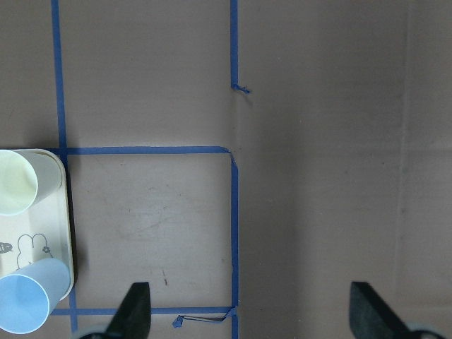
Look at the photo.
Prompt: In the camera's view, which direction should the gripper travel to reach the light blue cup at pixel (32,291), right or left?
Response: Left

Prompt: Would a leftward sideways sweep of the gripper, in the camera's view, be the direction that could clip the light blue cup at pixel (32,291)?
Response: Yes

